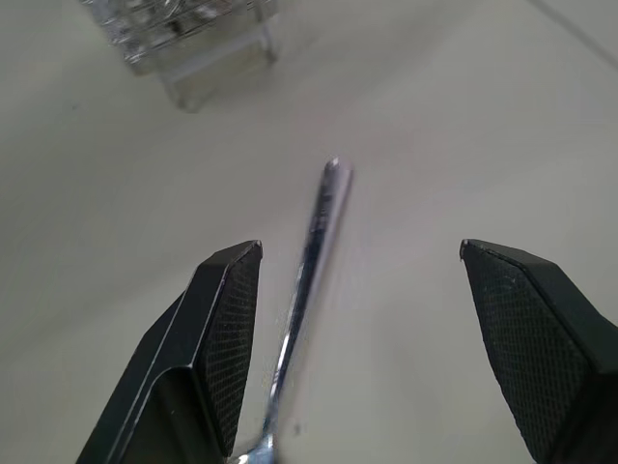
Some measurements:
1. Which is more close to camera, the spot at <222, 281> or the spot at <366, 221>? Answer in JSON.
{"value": "spot at <222, 281>"}
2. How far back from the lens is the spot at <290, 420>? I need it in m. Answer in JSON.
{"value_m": 0.149}
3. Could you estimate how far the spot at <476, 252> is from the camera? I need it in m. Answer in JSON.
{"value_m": 0.094}
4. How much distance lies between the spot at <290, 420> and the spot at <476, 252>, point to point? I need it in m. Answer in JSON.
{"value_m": 0.100}
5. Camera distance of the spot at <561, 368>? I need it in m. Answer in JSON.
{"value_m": 0.061}
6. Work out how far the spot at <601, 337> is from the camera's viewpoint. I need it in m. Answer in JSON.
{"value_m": 0.059}
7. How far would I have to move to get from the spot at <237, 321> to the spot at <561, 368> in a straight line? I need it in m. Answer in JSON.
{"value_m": 0.058}
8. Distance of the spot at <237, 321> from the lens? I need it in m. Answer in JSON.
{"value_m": 0.077}
